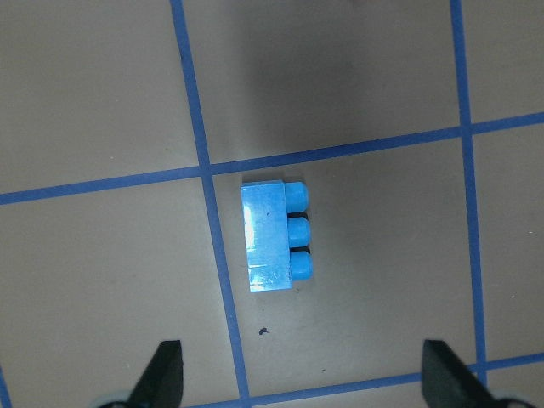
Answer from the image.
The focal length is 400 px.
depth reading for the surface at (501,167) - 0.368 metres
the surface at (479,320) → the surface at (53,246) length - 0.428 metres
camera range to the surface at (127,311) - 0.390 metres
